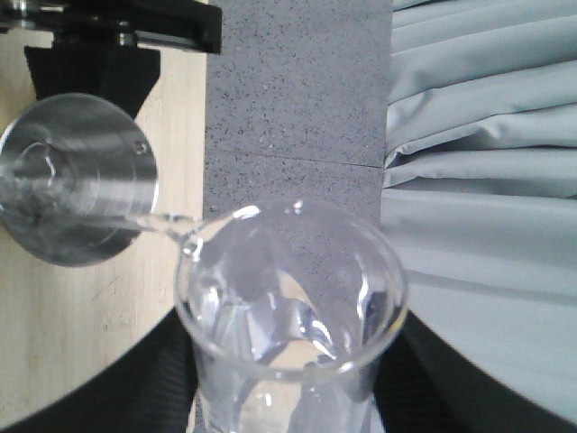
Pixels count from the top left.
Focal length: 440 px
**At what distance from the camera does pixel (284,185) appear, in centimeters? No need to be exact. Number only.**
42

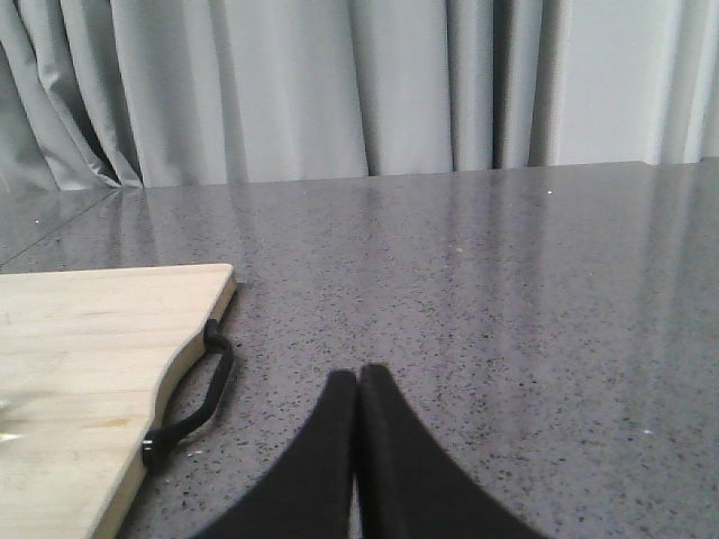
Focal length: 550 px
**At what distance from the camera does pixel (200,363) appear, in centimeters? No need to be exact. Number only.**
31

